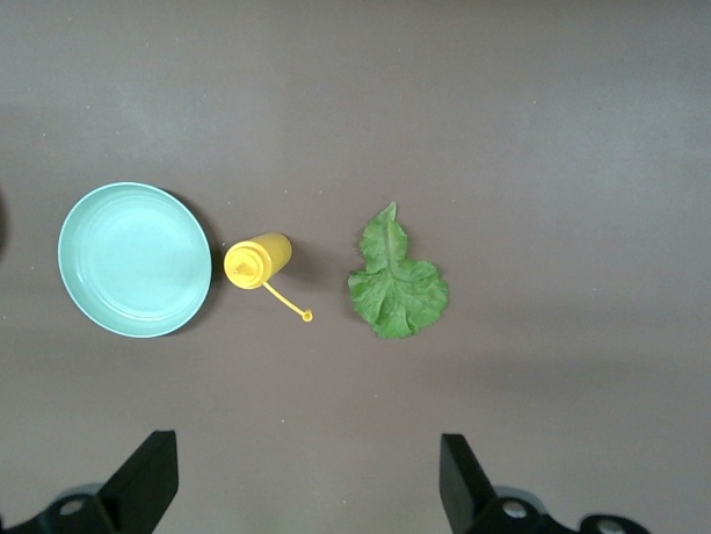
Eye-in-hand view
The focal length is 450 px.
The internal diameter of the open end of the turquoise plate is 0.19 meters.
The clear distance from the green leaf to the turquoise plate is 0.17 meters.
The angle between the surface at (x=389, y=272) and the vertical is 84 degrees.
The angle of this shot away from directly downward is 9 degrees.
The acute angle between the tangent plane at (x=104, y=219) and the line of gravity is 76 degrees.
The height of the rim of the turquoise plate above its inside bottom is 0.02 meters.
